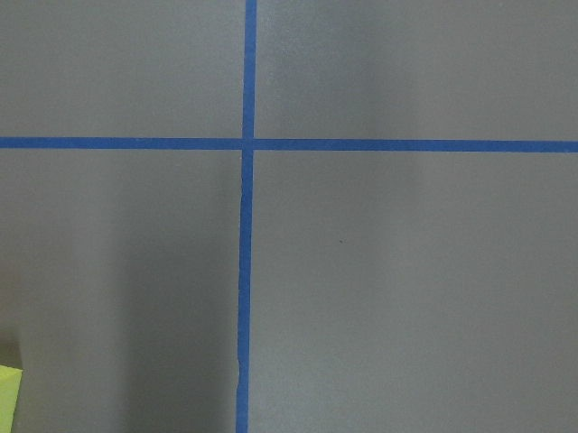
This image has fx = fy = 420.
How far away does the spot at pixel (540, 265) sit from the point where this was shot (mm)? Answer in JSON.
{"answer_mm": 353}
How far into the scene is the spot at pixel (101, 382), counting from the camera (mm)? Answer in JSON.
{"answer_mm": 348}
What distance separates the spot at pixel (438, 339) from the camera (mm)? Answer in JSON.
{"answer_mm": 349}
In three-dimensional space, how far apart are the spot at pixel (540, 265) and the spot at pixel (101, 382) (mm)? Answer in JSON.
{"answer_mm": 383}
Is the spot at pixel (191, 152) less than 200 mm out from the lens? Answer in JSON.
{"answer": false}
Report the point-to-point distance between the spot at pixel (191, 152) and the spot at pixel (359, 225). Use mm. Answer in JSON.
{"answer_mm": 159}
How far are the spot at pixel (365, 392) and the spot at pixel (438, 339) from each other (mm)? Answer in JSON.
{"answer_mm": 76}
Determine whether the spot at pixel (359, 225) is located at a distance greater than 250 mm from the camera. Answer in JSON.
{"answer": true}
